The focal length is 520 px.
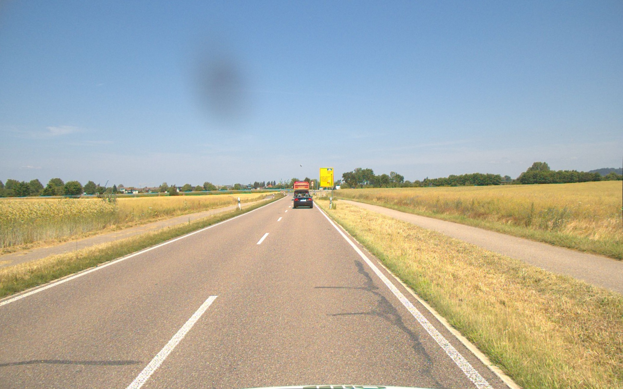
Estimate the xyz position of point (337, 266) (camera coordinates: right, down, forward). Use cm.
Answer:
(43, 147, 1070)

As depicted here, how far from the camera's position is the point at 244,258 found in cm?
1194

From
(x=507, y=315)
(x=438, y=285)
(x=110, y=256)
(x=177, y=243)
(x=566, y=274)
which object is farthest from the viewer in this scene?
(x=177, y=243)

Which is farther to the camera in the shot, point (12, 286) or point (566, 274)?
point (566, 274)

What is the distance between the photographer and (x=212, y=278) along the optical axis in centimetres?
925

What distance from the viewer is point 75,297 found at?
785cm

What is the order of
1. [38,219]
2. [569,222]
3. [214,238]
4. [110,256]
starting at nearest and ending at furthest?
[110,256]
[214,238]
[569,222]
[38,219]

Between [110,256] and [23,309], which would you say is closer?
[23,309]

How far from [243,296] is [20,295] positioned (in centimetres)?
351

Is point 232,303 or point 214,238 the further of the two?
point 214,238

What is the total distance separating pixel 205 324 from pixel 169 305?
134cm

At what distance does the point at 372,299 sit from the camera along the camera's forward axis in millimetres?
7546

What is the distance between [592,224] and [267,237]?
11478mm

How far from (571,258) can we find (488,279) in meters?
4.50

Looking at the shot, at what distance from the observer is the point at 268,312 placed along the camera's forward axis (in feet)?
22.0

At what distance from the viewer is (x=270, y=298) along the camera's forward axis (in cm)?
758

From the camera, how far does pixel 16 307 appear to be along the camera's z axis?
284 inches

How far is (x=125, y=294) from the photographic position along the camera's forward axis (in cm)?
793

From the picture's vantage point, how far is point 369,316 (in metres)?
6.49

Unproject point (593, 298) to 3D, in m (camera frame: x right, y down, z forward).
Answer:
(4.40, 1.62, 8.33)

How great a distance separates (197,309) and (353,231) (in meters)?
12.7

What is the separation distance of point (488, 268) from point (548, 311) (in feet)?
14.8

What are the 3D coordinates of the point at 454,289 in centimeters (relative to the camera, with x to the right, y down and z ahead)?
(213, 144, 810)
